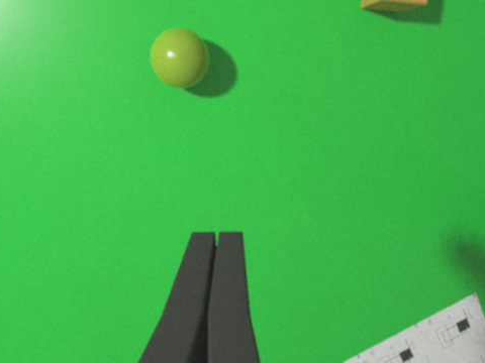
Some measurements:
Right now, the ball at column 180, row 57 is 21 centimetres from the gripper tips.
Right now, pixel column 265, row 118 is 25 centimetres from the gripper tips.
Right now, pixel column 344, row 42 is 28 centimetres from the gripper tips.
